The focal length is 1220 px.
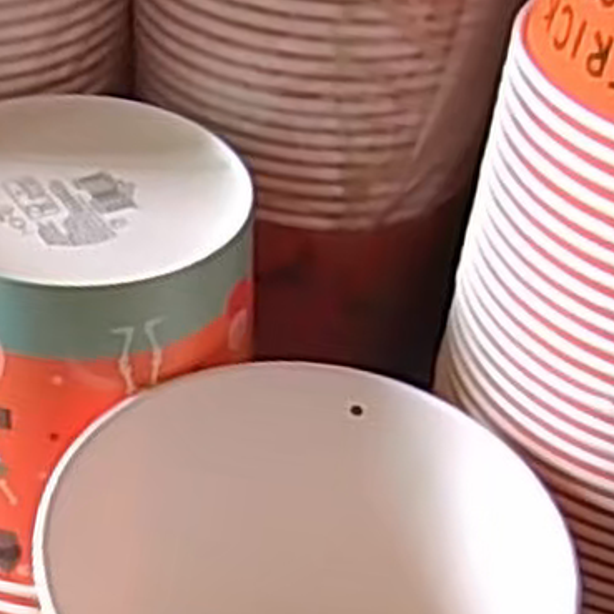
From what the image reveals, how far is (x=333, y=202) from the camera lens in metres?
0.50

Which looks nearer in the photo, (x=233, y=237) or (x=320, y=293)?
(x=233, y=237)

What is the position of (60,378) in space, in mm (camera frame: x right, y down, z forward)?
(-85, 25, 414)

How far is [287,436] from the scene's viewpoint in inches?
17.90

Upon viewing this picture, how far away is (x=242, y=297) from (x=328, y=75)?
9.4cm

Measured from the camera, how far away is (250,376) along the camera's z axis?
1.463 ft

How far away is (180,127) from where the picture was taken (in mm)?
489

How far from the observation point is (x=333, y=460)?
0.46m

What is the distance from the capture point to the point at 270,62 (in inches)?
18.18

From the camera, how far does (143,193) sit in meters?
0.46

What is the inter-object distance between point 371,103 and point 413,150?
2.6 cm

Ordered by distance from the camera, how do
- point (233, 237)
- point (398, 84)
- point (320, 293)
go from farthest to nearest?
point (320, 293) → point (398, 84) → point (233, 237)

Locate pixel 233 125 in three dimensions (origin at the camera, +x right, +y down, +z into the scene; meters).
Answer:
(-0.029, -0.072, 0.481)

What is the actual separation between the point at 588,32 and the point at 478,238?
0.11 metres

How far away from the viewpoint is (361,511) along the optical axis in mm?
462

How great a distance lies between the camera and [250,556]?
0.47m

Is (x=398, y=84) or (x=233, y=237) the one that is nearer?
(x=233, y=237)

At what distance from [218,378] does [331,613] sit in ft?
0.35

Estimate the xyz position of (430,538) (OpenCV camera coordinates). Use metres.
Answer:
(0.045, 0.085, 0.456)

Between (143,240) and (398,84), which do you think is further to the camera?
(398,84)

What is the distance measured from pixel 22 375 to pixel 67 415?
0.070 feet

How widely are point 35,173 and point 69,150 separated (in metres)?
0.02

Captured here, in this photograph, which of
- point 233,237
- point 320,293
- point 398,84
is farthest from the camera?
point 320,293
